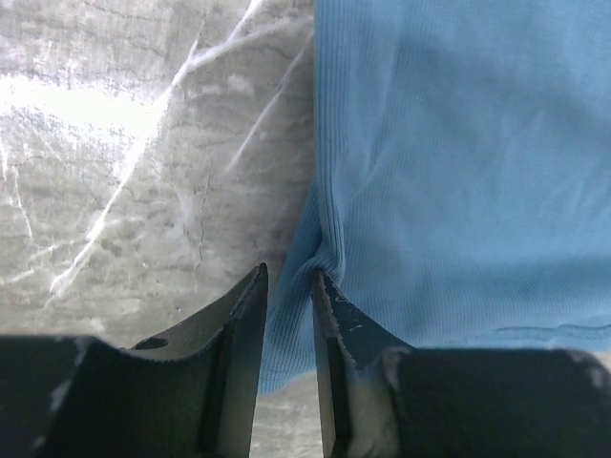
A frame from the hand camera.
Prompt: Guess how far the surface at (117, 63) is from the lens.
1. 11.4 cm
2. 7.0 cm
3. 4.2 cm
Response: 1

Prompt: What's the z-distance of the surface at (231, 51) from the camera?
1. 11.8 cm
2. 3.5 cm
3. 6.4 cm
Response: 1

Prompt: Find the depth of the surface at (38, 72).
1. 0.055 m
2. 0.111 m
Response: 2

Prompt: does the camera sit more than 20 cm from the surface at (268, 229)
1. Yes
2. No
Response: 2

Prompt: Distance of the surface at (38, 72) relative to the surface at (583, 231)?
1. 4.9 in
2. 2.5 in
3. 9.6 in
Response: 3

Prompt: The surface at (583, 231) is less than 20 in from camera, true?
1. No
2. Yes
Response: 2

